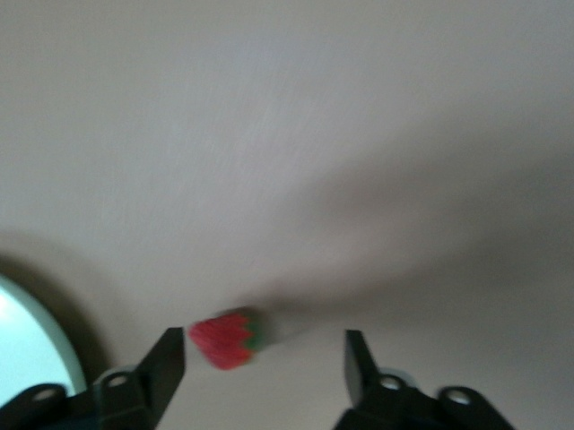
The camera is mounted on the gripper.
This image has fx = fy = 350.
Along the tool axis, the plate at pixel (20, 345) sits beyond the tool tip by 2.6 inches.
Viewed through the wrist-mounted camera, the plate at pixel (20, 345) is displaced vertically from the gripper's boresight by 1.4 inches down.
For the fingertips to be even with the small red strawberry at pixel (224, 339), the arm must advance 0.6 inches.
